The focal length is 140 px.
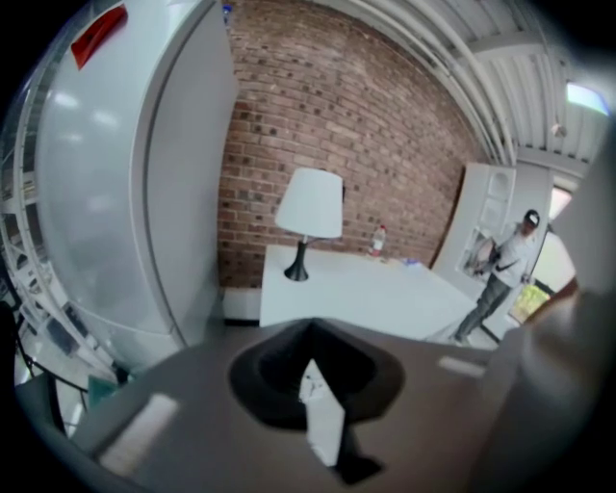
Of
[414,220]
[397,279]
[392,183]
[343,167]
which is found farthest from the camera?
[414,220]

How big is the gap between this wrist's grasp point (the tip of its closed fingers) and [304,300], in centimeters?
32.5

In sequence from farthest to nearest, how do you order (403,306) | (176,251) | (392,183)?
(392,183) → (403,306) → (176,251)

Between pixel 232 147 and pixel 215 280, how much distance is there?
2.304 ft

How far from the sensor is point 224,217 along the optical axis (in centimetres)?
71.2

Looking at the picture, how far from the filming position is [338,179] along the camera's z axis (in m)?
0.37

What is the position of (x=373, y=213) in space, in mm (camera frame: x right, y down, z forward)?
(452, -227, 938)

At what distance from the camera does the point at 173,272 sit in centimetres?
29.3

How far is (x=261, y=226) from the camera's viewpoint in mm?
787

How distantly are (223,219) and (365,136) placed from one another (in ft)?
3.10

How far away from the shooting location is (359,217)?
3.018ft

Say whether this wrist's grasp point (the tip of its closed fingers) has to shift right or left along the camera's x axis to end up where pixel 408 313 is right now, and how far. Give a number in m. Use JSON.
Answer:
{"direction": "right", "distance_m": 0.360}

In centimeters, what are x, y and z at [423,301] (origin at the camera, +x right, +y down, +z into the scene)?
(51.1, 24.9, 52.6)

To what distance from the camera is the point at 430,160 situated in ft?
2.88

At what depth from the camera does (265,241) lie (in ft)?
2.71

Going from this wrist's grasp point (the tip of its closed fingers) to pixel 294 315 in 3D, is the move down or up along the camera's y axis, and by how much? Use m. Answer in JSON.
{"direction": "down", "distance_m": 0.126}

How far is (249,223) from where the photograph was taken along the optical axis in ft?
2.50

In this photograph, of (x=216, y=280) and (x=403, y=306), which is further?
(x=216, y=280)

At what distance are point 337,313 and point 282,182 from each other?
0.66m

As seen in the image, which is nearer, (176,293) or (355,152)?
(176,293)

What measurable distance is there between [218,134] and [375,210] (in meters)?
0.97

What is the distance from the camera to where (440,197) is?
1.06 metres

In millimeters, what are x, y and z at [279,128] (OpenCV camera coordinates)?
(-143, -591, 604)

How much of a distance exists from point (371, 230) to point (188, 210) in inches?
40.33

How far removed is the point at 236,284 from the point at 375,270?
2.843ft

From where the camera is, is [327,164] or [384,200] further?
[384,200]

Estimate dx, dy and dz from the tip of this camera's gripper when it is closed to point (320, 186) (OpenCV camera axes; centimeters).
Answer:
(2.4, -20.6, 24.4)
